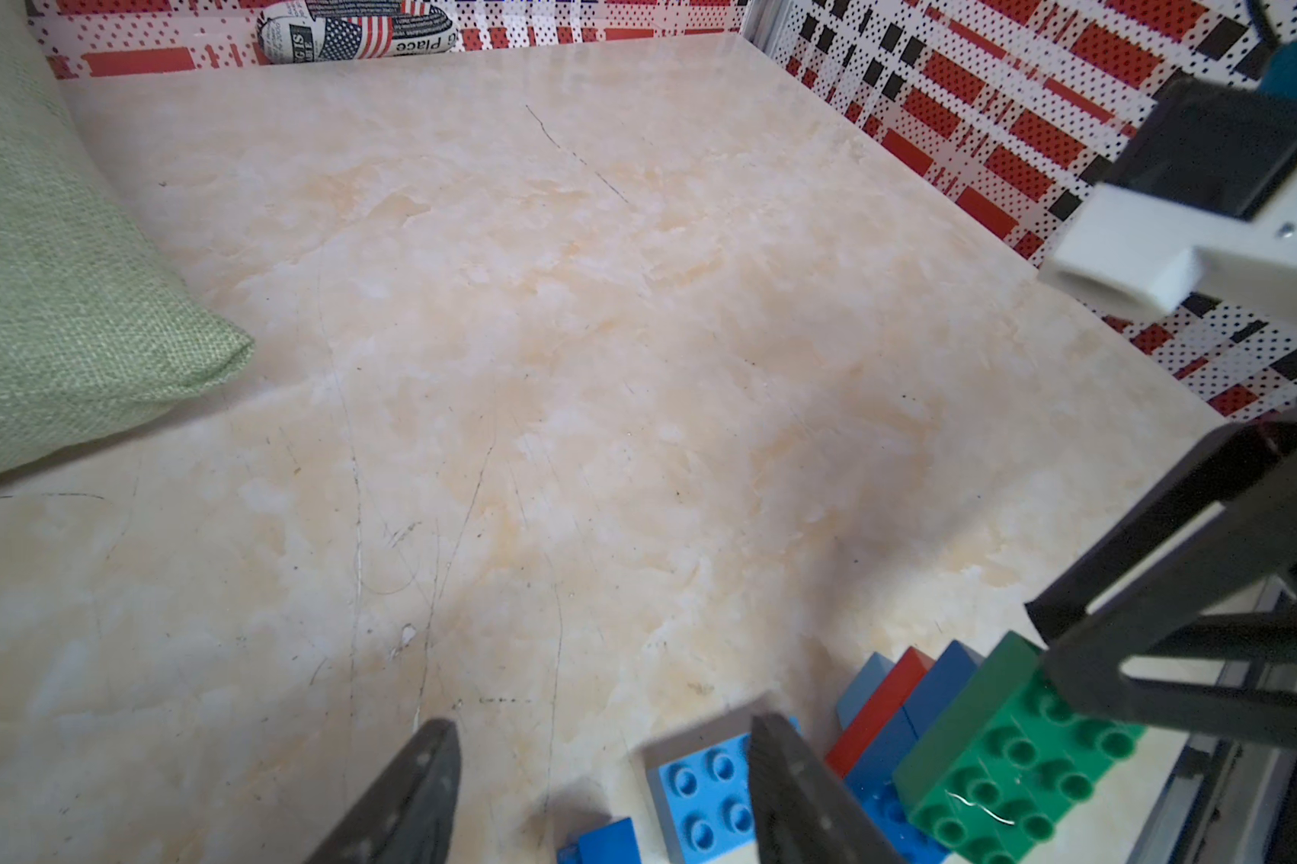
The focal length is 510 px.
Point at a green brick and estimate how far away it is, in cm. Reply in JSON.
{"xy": [1013, 756], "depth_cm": 14.5}
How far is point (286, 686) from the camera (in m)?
0.203
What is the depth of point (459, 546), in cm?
24.6
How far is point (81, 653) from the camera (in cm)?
19.6
